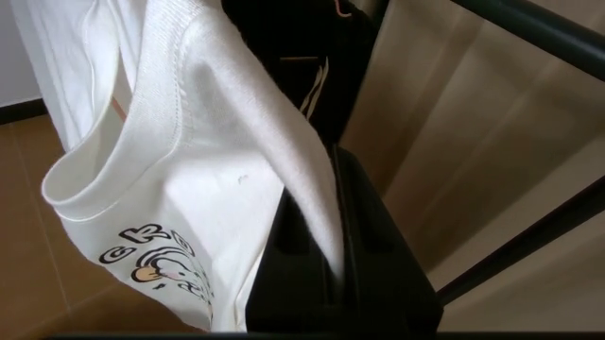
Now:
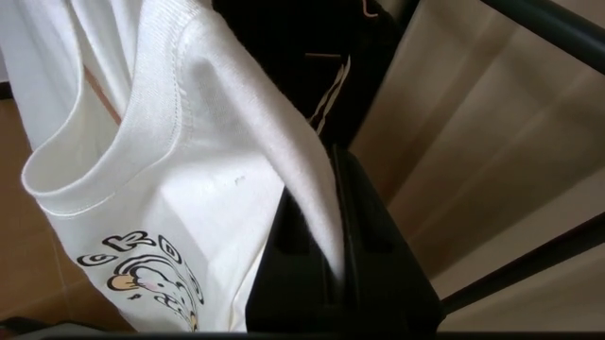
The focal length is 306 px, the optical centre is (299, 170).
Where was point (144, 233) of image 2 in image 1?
[158, 226]
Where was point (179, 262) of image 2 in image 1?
[192, 254]
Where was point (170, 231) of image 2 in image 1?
[181, 225]
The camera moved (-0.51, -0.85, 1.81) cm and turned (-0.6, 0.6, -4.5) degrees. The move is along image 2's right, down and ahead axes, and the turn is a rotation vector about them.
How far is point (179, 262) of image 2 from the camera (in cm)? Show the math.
Match in image 1: (192, 254)
Lens distortion: small
Without the rotation = (192, 254) rotated by (0.6, -0.6, 4.5) degrees = (183, 242)
Shift in y = 242 - 262 = -20 px
Pixels from centre = 242 - 170 = 72 px
Depth = (focal length * move down - pixels from centre * move ahead) / shift = (306 * (-0.85) - 72 * 1.81) / (-20) = (-260.1 - 130.32) / (-20) = -390.42 / (-20) = 19.5 cm
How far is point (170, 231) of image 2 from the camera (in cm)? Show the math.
Match in image 1: (181, 225)
Lens distortion: small
Without the rotation = (181, 225) rotated by (0.6, -0.6, 4.5) degrees = (174, 212)
Shift in y = 212 - 231 = -19 px
Pixels from centre = 212 - 170 = 42 px
Depth = (focal length * move down - pixels from centre * move ahead) / shift = (306 * (-0.85) - 42 * 1.81) / (-19) = (-260.1 - 76.02) / (-19) = -336.12 / (-19) = 17.7 cm
